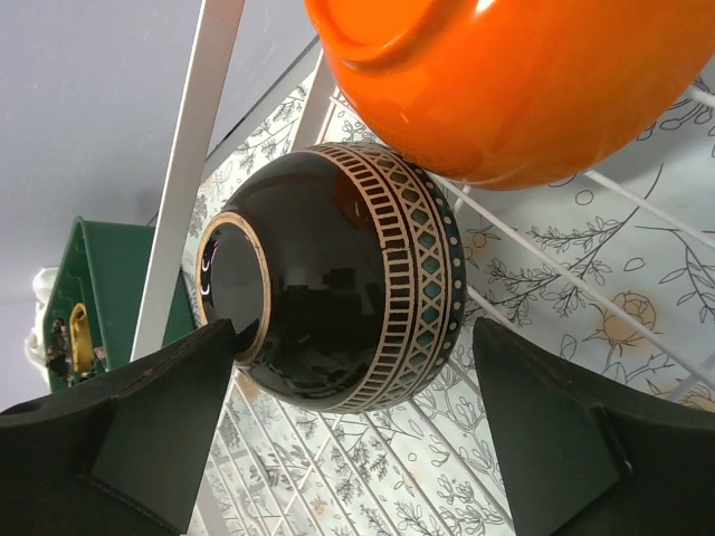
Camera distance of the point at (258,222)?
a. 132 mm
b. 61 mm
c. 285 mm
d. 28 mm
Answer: a
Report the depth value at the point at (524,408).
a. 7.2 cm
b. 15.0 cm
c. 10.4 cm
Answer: c
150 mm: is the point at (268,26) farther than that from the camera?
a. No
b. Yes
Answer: b
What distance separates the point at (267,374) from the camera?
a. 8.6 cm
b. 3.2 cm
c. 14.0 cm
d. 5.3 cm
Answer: c
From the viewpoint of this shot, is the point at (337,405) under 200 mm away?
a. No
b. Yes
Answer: b
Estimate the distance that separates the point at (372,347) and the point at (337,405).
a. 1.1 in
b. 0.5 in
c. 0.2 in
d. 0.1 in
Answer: a
